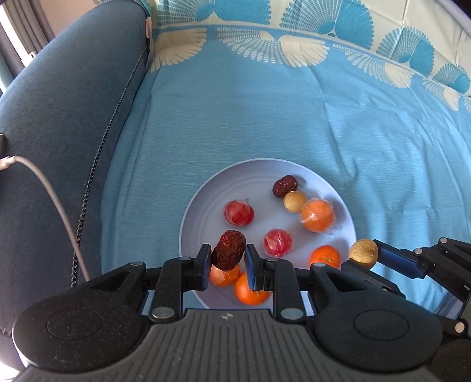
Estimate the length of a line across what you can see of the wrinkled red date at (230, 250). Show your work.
Physical size ≈ 1.8 cm
Edges: (218, 243), (241, 257)
Apparent size = sqrt((241 - 218)^2 + (257 - 243)^2) = 27 px
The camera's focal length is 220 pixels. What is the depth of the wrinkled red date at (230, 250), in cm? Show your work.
Distance from the camera = focal length * physical size / apparent size = 220 * 1.8 / 27 = 14.7 cm
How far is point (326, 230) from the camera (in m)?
0.240
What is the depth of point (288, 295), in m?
0.070
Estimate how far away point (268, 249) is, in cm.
21.9
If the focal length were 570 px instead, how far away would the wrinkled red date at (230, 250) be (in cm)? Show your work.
Distance from the camera = focal length * physical size / apparent size = 570 * 1.8 / 27 = 38.0 cm
